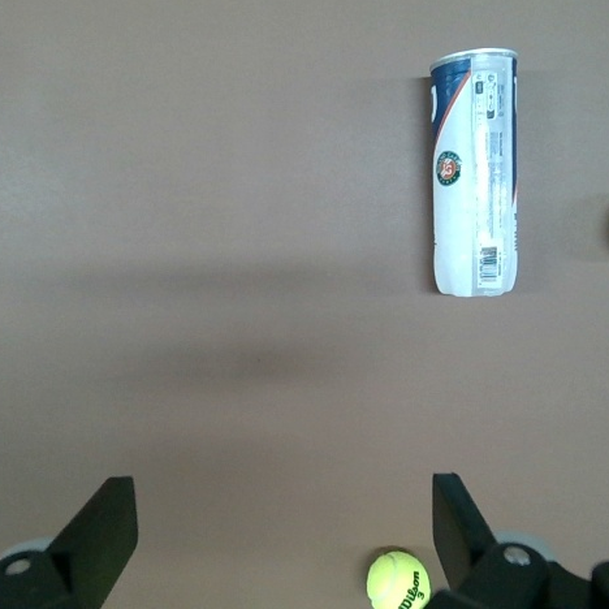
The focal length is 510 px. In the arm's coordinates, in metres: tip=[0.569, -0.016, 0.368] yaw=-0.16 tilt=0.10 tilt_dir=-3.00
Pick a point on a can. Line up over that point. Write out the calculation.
Can: at (475, 81)
Where the gripper would land: (338, 303)
Gap right in the picture ≈ 0.121 m
Gap up in the picture ≈ 0.201 m
Picture right, in the arm's axes = (cos(yaw), sin(yaw)) = (cos(-0.16), sin(-0.16)) = (0.987, -0.159)
Picture up, in the arm's axes = (-sin(yaw), cos(yaw)) = (0.159, 0.987)
Move = gap right × picture right + gap up × picture up = 0.121 × (0.987, -0.159) + 0.201 × (0.159, 0.987) = (0.151, 0.179) m
New position = tip + move = (0.569, -0.016) + (0.151, 0.179) = (0.720, 0.163) m
Length of the move = √(0.151² + 0.179²) = 0.234 m
Lined up before the move (within 0.02 m)? 0.234 ≥ 0.02, so no
